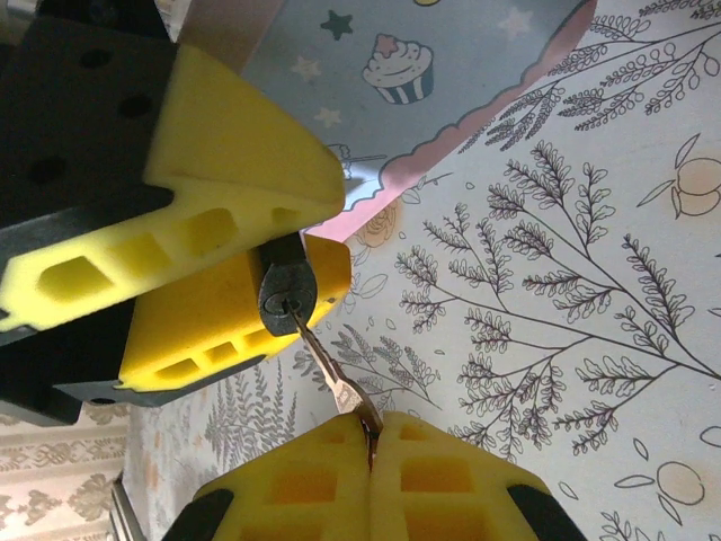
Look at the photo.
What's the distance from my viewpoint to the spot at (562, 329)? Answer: I'd estimate 12.3 cm.
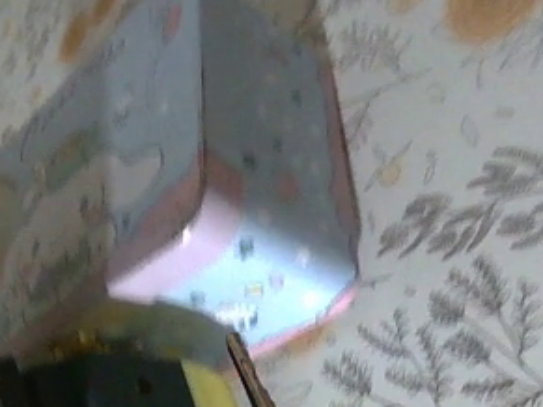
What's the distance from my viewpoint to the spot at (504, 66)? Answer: I'd estimate 25.2 cm.
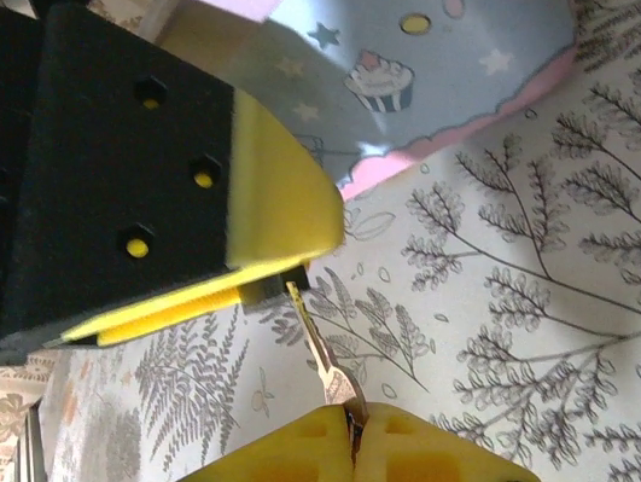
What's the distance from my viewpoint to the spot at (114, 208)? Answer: I'd estimate 7.9 cm.
